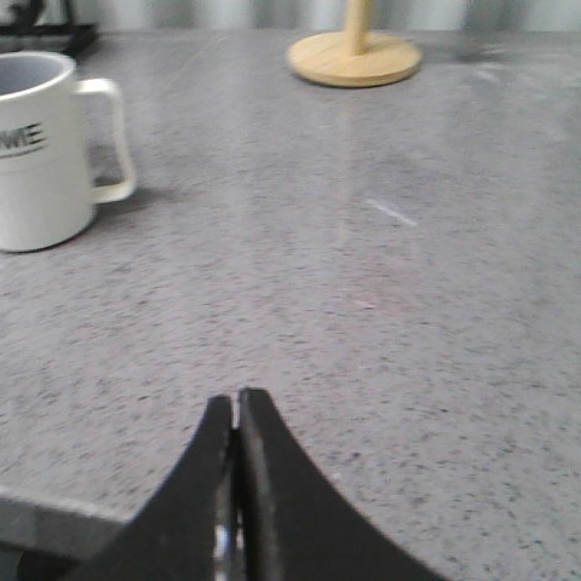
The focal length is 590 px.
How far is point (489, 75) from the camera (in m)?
0.534
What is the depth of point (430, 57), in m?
0.581
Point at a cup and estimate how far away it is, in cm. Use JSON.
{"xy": [4, 111], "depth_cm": 29.9}
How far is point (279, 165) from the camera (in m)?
0.426
